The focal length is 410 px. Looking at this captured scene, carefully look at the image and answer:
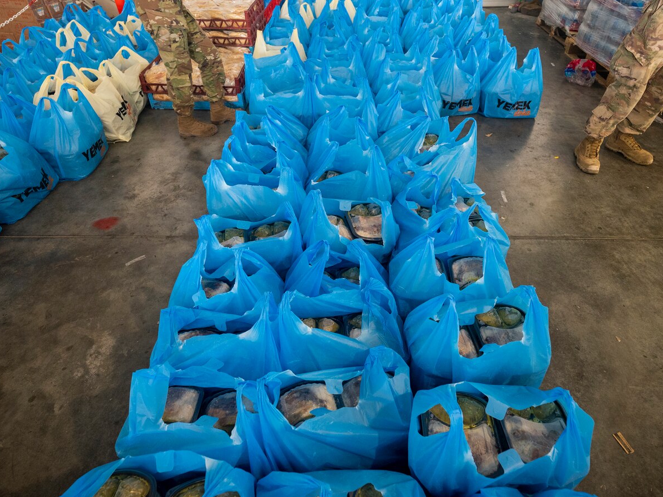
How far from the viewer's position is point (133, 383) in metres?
1.16

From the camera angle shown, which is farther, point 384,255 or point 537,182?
point 537,182

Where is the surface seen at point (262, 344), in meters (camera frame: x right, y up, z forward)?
(-0.21, -0.29, 1.33)

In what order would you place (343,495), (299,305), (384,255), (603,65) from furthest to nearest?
(603,65) → (384,255) → (299,305) → (343,495)

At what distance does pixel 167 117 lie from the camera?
3.62 metres

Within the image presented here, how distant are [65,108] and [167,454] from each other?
8.47ft

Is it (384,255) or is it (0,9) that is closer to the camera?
(384,255)

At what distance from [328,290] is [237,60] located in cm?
306

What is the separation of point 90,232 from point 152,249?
454mm

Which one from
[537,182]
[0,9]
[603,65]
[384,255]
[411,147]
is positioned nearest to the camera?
[384,255]

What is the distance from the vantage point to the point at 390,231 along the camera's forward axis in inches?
65.9

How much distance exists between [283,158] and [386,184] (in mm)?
509

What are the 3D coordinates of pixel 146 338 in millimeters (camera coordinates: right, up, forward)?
(-835, -396, 1970)

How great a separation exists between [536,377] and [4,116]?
10.5 feet

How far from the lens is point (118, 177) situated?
9.65ft

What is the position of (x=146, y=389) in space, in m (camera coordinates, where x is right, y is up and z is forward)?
(-0.49, -0.37, 1.18)

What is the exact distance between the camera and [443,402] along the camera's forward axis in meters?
1.07

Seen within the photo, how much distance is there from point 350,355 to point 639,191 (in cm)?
255

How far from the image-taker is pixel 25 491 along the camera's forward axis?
1.56 meters

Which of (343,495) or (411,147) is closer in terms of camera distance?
(343,495)

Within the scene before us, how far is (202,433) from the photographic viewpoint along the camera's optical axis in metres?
1.15

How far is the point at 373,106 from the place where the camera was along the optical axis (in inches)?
87.9

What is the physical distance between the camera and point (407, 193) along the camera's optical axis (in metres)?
1.88
